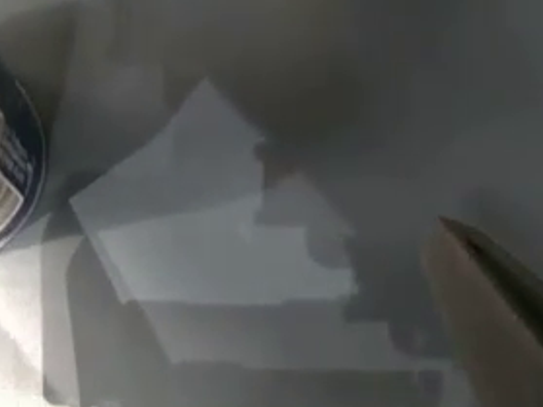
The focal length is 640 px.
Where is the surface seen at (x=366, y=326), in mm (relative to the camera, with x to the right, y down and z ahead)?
(28, 38, 205)

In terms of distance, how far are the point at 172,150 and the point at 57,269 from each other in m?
0.054

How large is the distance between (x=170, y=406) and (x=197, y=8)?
0.132 metres

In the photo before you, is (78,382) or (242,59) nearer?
(78,382)

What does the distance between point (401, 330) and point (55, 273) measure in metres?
0.109

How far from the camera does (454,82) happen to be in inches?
9.06

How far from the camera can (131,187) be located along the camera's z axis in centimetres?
20.3

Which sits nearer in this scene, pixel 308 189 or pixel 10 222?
pixel 10 222

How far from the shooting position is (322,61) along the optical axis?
0.737ft

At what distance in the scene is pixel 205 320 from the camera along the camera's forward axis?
196 millimetres

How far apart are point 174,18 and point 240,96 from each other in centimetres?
3.6

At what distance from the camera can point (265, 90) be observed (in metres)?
0.219

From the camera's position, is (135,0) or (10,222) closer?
(10,222)

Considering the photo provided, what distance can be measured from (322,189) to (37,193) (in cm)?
9.1

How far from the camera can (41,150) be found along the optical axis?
0.195m

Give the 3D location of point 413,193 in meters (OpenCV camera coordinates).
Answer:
(0.044, -0.003, 0.219)

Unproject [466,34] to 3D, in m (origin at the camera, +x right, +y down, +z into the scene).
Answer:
(0.063, -0.056, 0.235)

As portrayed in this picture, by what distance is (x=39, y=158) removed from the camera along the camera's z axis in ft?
0.630

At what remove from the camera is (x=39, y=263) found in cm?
19.2

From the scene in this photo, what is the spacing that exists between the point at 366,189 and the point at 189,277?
0.210ft

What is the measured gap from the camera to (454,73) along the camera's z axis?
231 millimetres
